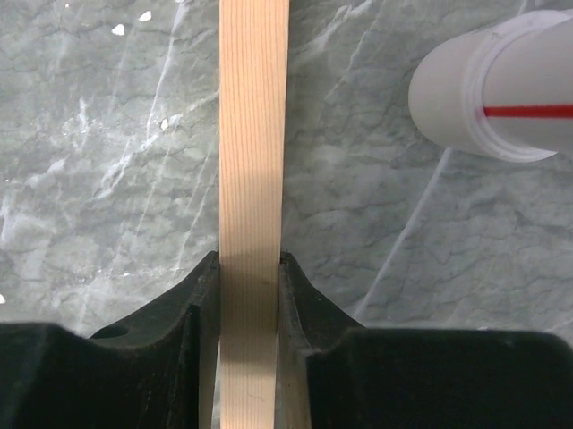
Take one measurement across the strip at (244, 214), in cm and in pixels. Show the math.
Real size: about 2.1 cm
Edge pixels: (219, 214), (280, 214)
Size in pixels = 280 - 219 = 61 px
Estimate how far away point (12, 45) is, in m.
0.138
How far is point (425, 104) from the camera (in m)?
0.126
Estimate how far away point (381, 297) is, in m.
0.155
